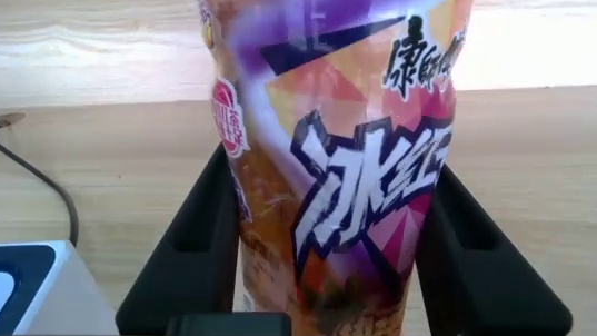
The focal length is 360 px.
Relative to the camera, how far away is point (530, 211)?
0.240 meters

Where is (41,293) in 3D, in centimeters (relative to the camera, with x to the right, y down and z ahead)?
(-9.6, 4.7, 13.5)

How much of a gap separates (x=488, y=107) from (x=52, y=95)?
0.502m

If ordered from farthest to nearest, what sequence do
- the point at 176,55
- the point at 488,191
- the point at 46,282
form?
the point at 176,55 > the point at 488,191 > the point at 46,282

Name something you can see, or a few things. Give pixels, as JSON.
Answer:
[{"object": "purple-capped drink bottle", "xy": [329, 146]}]

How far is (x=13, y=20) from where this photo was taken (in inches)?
15.29

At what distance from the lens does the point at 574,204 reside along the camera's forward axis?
0.790 feet

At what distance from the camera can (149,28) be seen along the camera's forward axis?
0.377 metres

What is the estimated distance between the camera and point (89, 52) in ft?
1.322

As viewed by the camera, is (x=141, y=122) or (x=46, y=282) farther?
(x=141, y=122)

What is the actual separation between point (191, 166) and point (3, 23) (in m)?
0.298

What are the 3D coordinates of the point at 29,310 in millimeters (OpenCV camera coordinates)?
(-96, 51, 129)

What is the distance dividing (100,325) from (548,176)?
298mm

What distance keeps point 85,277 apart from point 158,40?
0.298 m

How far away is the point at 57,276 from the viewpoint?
5.56 inches

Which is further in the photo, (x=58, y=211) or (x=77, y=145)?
(x=77, y=145)

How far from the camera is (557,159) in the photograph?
0.912ft

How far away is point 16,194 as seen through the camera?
0.297 meters
